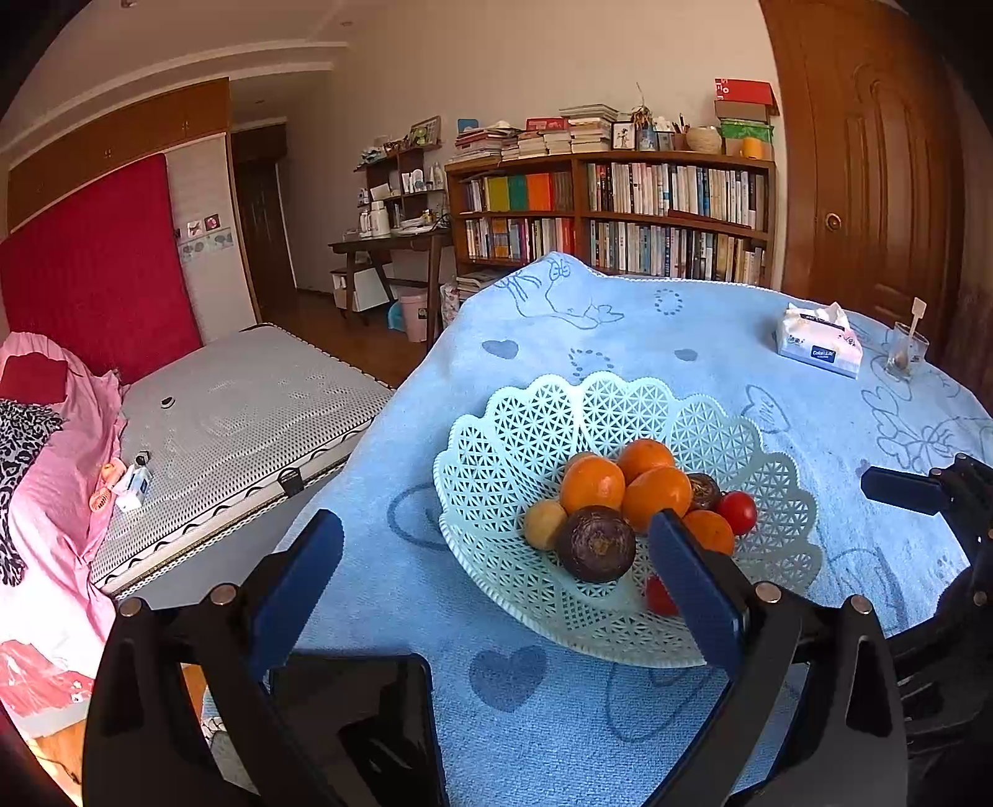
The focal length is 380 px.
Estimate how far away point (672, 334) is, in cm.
44.9
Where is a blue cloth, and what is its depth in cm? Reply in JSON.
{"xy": [539, 721], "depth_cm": 12.6}
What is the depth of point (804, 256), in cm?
103.3
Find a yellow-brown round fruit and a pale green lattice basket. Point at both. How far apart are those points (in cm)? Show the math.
Yellow-brown round fruit: pixel (546, 514), depth ≈ 19.5 cm
Pale green lattice basket: pixel (501, 460), depth ≈ 23.5 cm
Gap across the image ≈ 3.3 cm
Depth gap = 23.5 - 19.5 = 4.0 cm
Straight-line distance = √(gap across the image² + depth gap²) = √(3.3² + 4.0²) = 5.2 cm
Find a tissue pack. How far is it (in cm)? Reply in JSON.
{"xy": [801, 337], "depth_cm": 36.0}
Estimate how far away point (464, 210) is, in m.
1.939
